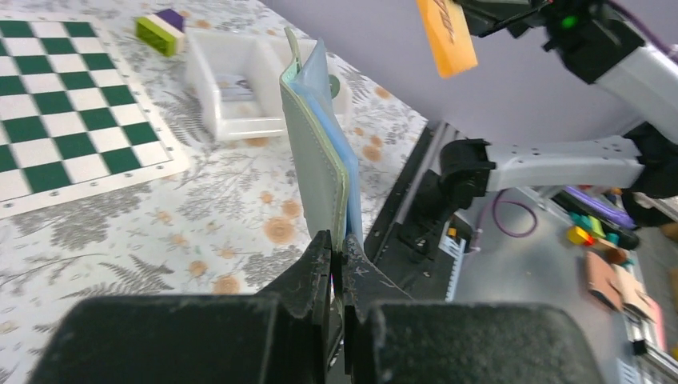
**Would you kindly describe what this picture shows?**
A dark gripper holds a thin, pale green and blue item above a table with a floral covering, with a checkered board and a white container on the table and robot arm parts at the right.

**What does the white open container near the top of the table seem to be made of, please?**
Plastic

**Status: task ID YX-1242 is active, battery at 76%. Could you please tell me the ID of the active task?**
YX-1242

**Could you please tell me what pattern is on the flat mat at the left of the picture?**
It has a checkered pattern of green and white squares.

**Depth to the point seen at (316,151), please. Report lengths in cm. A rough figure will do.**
about 13 centimeters

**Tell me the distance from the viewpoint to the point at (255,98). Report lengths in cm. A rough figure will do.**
about 59 centimeters

